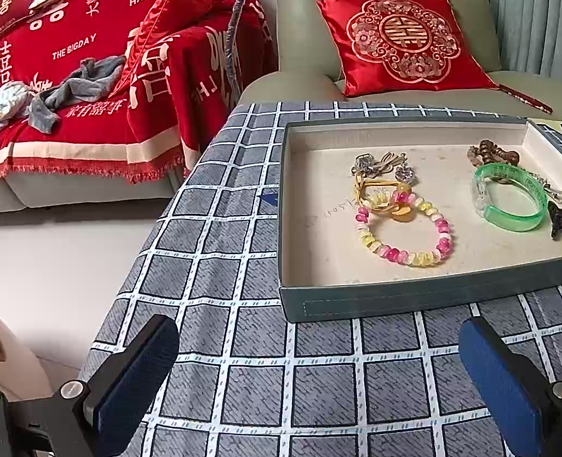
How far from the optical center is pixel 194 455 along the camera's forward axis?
5.84 inches

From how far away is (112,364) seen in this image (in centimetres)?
7.5

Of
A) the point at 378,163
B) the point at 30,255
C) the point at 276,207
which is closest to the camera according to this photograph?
the point at 276,207

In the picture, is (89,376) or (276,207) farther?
(276,207)

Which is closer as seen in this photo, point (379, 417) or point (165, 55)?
point (379, 417)

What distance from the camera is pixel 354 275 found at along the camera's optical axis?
0.727 feet

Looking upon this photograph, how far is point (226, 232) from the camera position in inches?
10.90

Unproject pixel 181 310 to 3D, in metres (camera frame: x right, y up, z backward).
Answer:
(-0.070, -0.057, -0.223)

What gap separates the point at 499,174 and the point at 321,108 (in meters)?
0.255

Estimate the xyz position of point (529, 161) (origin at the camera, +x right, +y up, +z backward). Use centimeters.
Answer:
(27.9, 7.5, -30.1)

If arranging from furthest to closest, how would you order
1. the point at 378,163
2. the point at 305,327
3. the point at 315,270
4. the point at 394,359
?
the point at 378,163 > the point at 315,270 > the point at 305,327 > the point at 394,359

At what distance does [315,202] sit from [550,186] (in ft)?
0.770

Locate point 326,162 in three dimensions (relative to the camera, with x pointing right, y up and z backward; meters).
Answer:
(0.044, 0.066, -0.329)

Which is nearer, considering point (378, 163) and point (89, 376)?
point (89, 376)

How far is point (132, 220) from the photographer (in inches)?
47.91

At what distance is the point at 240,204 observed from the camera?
0.302 meters

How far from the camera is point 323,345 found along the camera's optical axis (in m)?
0.189

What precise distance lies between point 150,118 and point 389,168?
68.5cm

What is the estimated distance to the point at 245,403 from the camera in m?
0.169

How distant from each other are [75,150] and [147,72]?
15.04 inches

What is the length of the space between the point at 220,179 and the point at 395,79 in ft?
1.990

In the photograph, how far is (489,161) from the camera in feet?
0.937

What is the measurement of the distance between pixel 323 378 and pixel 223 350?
2.50 inches
